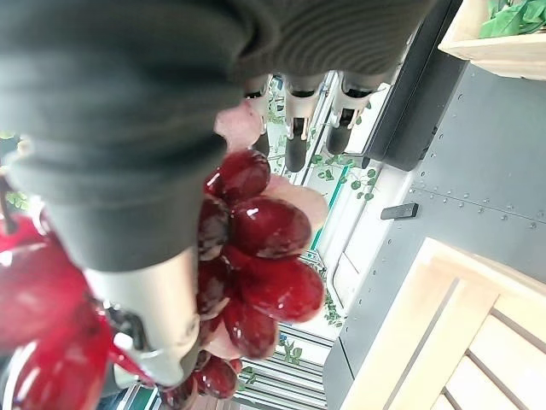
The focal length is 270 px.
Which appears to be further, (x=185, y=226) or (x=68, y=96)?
(x=185, y=226)

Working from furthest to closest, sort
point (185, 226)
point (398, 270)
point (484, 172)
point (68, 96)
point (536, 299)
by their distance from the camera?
point (398, 270) → point (484, 172) → point (536, 299) → point (185, 226) → point (68, 96)

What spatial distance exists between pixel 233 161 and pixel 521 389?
1.395 ft

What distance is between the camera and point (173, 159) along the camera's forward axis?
0.178 feet

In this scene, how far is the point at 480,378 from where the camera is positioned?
356 millimetres

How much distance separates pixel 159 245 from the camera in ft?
0.204

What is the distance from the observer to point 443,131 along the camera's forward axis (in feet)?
2.314

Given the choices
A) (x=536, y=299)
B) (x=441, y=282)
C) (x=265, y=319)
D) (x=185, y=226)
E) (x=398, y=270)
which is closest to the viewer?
(x=185, y=226)

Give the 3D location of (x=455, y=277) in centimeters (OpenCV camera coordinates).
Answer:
(25.6, 7.7, 35.5)

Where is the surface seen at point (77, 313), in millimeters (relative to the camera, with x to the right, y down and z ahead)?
(-63, 33, 93)

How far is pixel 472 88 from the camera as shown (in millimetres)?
640

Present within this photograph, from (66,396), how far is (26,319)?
2.9 cm

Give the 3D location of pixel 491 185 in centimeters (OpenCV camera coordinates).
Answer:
(40.8, -5.8, 47.6)

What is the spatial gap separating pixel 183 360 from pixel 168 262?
38 millimetres

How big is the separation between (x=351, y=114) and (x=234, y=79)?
10.1 cm

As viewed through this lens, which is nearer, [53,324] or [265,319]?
[53,324]

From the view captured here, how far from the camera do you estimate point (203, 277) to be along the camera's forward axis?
0.342 ft

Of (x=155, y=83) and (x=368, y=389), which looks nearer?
(x=155, y=83)

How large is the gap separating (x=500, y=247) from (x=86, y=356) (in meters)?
0.535

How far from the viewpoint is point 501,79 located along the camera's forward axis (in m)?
0.545

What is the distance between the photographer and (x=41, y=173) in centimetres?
5.0

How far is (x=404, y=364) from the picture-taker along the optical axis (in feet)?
1.279
